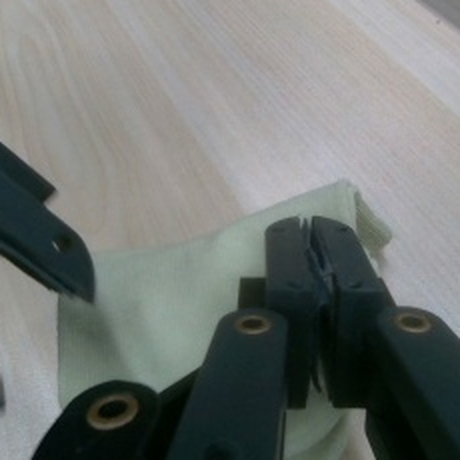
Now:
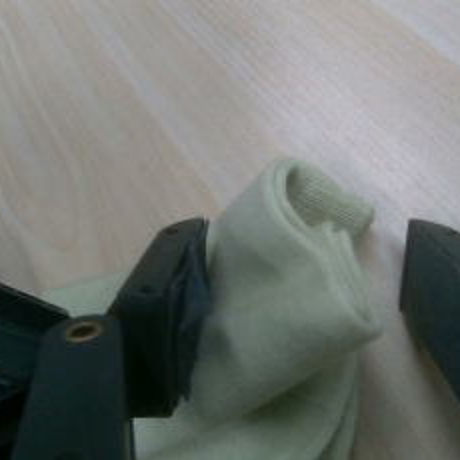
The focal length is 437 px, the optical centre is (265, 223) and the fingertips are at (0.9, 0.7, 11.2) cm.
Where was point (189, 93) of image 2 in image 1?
[221, 109]
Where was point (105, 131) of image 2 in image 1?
[140, 132]
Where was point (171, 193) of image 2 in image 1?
[197, 192]
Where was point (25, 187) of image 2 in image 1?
[56, 173]
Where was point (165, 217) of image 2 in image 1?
[190, 214]
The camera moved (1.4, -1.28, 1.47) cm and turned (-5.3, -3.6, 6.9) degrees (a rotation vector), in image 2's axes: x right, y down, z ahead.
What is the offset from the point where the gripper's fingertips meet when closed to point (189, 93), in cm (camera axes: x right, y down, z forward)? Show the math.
In image 1: (221, 109)
Lens distortion: small
Corrected for the turn = (221, 109) rotated by (5.3, 3.6, -6.9) degrees = (232, 70)
Disparity in x = 232 - 189 = 43 px
Pixels from centre = 232 - 265 = -33 px
Depth = (focal length · move right - pixels from centre · move ahead) / disparity = (437 · 1.4 - (-33) · 1.47) / 43 = (611.8 - (-48.51)) / 43 = 660.31 / 43 = 15.4 cm
Right of the camera = (x - centre x) · depth / focal length = (189 - 265) · 15.4 / 437 = -2.7 cm
Down from the camera = (y - centre y) · depth / focal length = (93 - 223) · 15.4 / 437 = -4.6 cm
From the fingertips = (right, down, depth) - fingertips = (-2.7, -4.6, 15.4) - (0.9, 0.7, 11.2) = (-3.6, -5.3, 4.2) cm
Between the fingers? no
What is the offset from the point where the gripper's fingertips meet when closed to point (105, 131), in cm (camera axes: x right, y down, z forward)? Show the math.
In image 1: (140, 132)
Lens distortion: small
Corrected for the turn = (140, 132) rotated by (5.3, 3.6, -6.9) degrees = (154, 105)
Disparity in x = 154 - 105 = 49 px
Pixels from centre = 154 - 265 = -111 px
Depth = (focal length · move right - pixels from centre · move ahead) / disparity = (437 · 1.4 - (-111) · 1.47) / 49 = (611.8 - (-163.17)) / 49 = 774.97 / 49 = 15.8 cm
Right of the camera = (x - centre x) · depth / focal length = (105 - 265) · 15.8 / 437 = -5.8 cm
Down from the camera = (y - centre y) · depth / focal length = (131 - 223) · 15.8 / 437 = -3.3 cm
From the fingertips = (right, down, depth) - fingertips = (-5.8, -3.3, 15.8) - (0.9, 0.7, 11.2) = (-6.7, -4.0, 4.6) cm
Between the fingers? no
